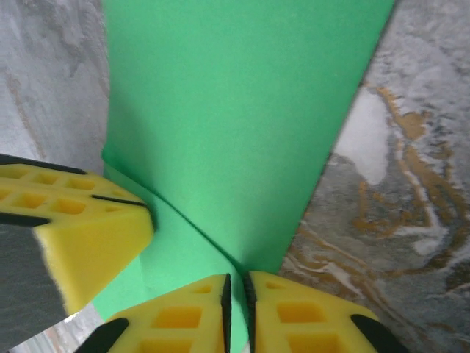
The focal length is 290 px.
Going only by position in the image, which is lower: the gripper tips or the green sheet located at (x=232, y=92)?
the gripper tips
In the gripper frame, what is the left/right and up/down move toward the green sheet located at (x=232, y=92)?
left: 0.2cm / up: 5.9cm
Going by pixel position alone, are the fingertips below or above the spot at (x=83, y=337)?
above
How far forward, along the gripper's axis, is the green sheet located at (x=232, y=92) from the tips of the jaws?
1.6cm
